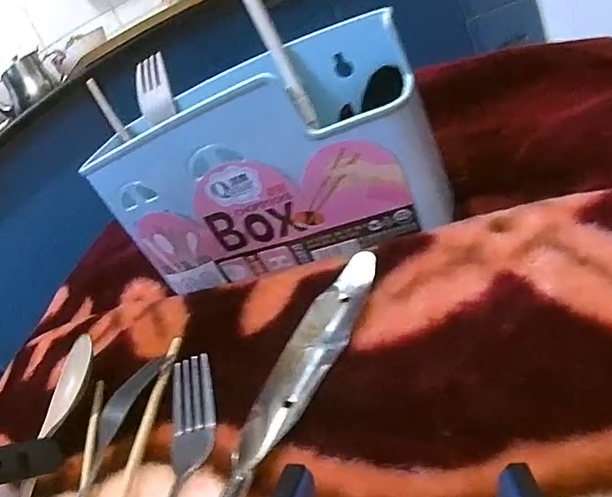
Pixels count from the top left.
Prompt: At what distance from the camera does the white fork near (153, 90) appear?
(A) 865 millimetres (B) 507 millimetres (C) 297 millimetres
Response: C

Prompt: Along the viewing direction, how far away is point (66, 303)?
(A) 159 millimetres (B) 725 millimetres (C) 264 millimetres (D) 437 millimetres
Response: D

Prompt: Compared to point (234, 493), how much farther from the lens is point (313, 128)?
(A) 143 millimetres (B) 290 millimetres (C) 70 millimetres (D) 590 millimetres
Response: C

Prompt: How far away does point (381, 70) sit from the point where this was shot?
(A) 781 millimetres (B) 254 millimetres (C) 445 millimetres (D) 144 millimetres
Response: B

Prompt: how far is it point (66, 303) to the white fork near (153, 90)
(A) 242 millimetres (B) 494 millimetres
Response: A

